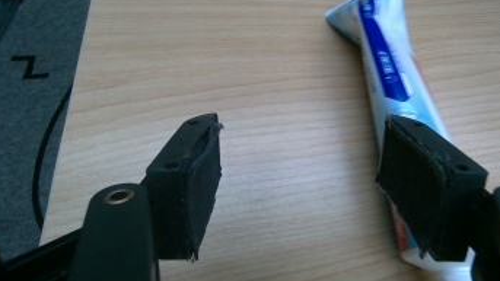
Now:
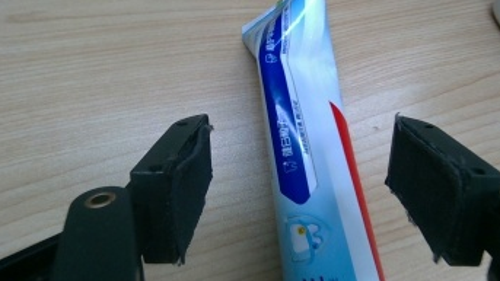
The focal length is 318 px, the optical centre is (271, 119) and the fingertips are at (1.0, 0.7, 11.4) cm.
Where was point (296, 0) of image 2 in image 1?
out of view
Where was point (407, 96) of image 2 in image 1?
[458, 71]
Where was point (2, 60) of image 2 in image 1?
[142, 15]
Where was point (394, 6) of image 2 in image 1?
[442, 11]
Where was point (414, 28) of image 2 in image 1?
[460, 27]
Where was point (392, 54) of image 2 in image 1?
[444, 42]
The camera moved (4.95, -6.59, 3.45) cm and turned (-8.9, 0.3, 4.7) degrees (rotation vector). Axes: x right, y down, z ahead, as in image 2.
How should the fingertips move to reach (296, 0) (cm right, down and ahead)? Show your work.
In image 1: out of view, so can't triangulate
Depth by eye ≈ 15.0 cm
Right of the camera = (x - centre x) × depth / focal length = (296 - 271) × 15.0 / 318 = 1.2 cm
Down from the camera = (y - centre y) × depth / focal length = (0 - 119) × 15.0 / 318 = -5.6 cm
Offset = (right, down, depth) - fingertips = (1.2, -5.6, 15.0) - (1.0, 0.7, 11.4) = (0.2, -6.3, 3.6) cm
Between the fingers? no
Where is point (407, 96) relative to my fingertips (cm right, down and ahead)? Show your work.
In image 1: (458, 71)
Lens distortion: small
Without the rotation = (458, 71) rotated by (8.9, -0.3, -4.7) degrees = (456, 3)
Shift in y = 3 - 96 = -93 px
Pixels from centre = 3 - 119 = -116 px
Depth = (focal length × move down - pixels from centre × move ahead) / shift = (318 × (-6.59) - (-116) × 3.45) / (-93) = (-2095.62 - (-400.2)) / (-93) = -1695.42 / (-93) = 18.2 cm
Right of the camera = (x - centre x) × depth / focal length = (407 - 271) × 18.2 / 318 = 7.8 cm
Down from the camera = (y - centre y) × depth / focal length = (96 - 119) × 18.2 / 318 = -1.3 cm
Offset = (right, down, depth) - fingertips = (7.8, -1.3, 18.2) - (1.0, 0.7, 11.4) = (6.8, -2.0, 6.8) cm
Between the fingers? no
